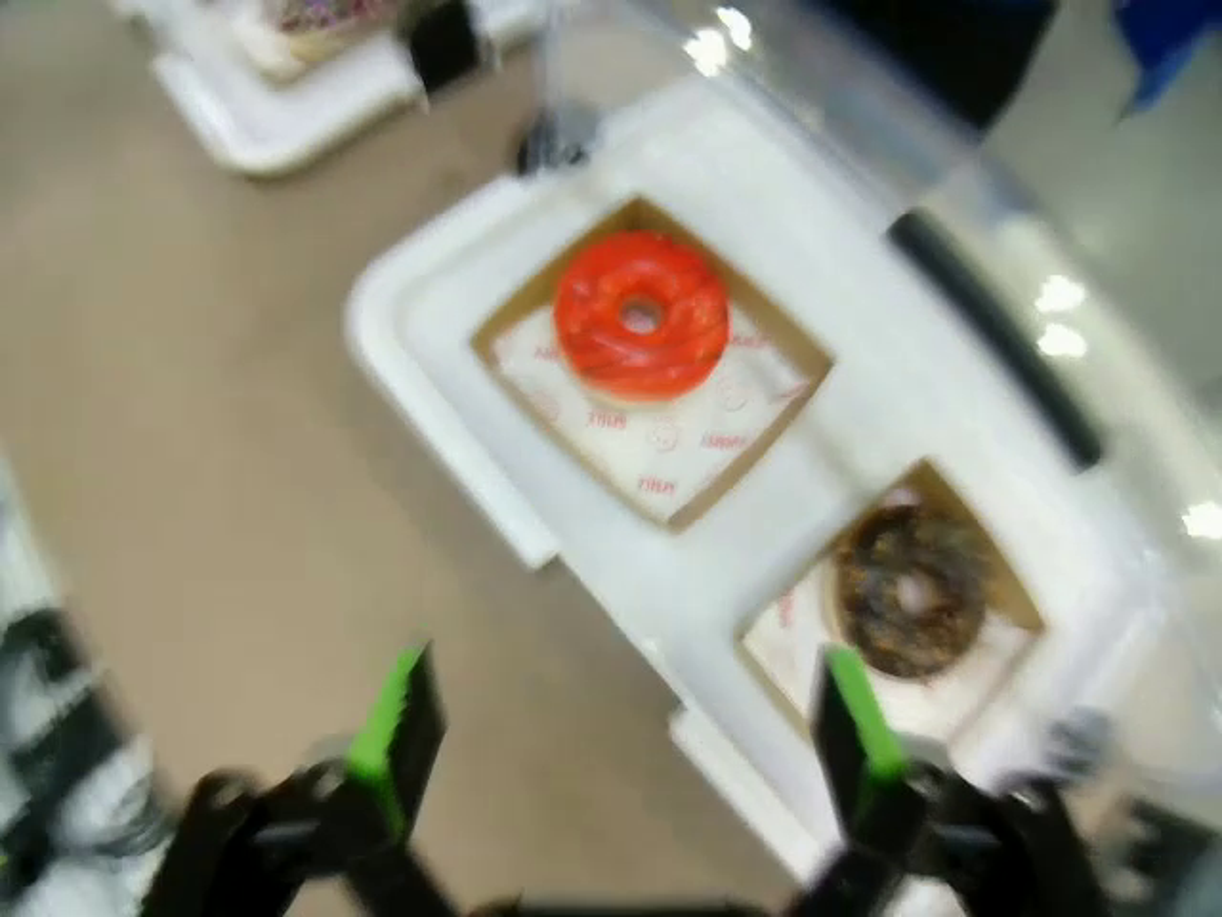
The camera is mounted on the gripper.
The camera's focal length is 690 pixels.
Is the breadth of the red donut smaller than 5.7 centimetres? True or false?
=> False
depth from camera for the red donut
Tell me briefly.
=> Roughly 34.5 centimetres.
